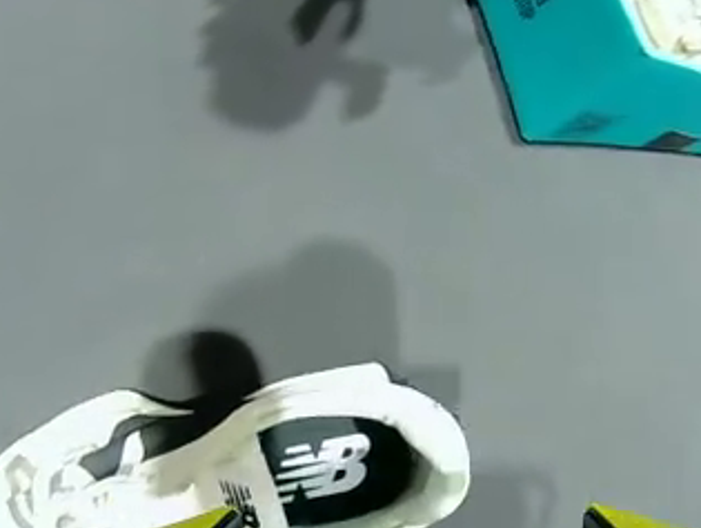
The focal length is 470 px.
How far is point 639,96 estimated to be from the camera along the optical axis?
25.9cm

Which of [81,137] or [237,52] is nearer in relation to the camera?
[81,137]

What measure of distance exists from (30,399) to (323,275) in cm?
20.7

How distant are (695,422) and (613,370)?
0.122 metres

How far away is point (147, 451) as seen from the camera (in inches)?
7.27

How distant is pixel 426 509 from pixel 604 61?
0.870ft

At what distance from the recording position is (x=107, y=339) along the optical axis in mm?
258

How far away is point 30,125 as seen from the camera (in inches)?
10.83

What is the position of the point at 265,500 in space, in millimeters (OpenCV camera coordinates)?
(-37, 94, 173)

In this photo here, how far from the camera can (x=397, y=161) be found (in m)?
0.317

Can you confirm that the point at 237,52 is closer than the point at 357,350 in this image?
No

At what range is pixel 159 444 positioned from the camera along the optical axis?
188 mm

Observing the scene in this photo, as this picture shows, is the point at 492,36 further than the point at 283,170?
Yes

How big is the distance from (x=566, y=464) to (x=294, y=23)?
1.267 ft

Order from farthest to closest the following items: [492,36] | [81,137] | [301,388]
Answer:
[492,36]
[81,137]
[301,388]

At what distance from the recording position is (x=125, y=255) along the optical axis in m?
0.271

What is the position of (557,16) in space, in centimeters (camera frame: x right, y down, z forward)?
(13.2, -17.6, 27.0)

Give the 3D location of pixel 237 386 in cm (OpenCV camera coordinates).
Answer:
(-6.8, 7.0, 26.7)

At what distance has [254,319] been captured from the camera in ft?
0.911

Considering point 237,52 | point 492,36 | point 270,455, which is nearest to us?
point 270,455

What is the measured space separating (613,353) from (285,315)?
247 mm

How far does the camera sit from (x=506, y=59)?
340mm

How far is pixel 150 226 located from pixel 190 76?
0.111m
